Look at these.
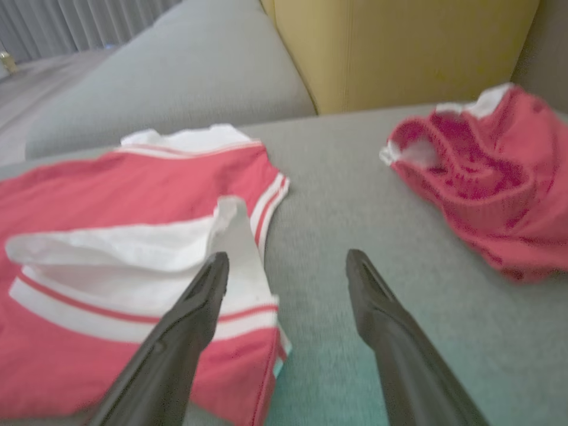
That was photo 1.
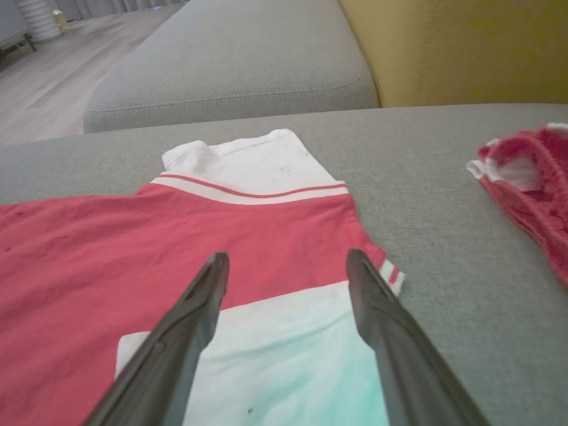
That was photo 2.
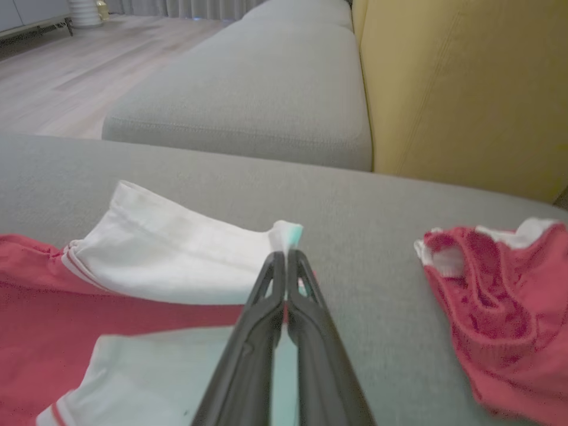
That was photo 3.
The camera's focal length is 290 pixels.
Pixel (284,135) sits 558 millimeters from the camera.
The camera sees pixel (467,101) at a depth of 417 millimeters.
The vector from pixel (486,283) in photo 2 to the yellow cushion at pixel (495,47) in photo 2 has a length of 377 millimeters.
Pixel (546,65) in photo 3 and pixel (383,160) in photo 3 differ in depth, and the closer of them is pixel (546,65) in photo 3.
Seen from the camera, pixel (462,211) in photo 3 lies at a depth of 345 millimeters.
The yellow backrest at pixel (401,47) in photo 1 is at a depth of 436 millimeters.
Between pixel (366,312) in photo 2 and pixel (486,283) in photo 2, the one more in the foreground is pixel (366,312) in photo 2.
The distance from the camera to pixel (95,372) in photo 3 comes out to 172 millimeters.
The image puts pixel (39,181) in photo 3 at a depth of 337 millimeters.
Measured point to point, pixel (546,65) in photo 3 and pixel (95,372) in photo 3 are 569 millimeters apart.
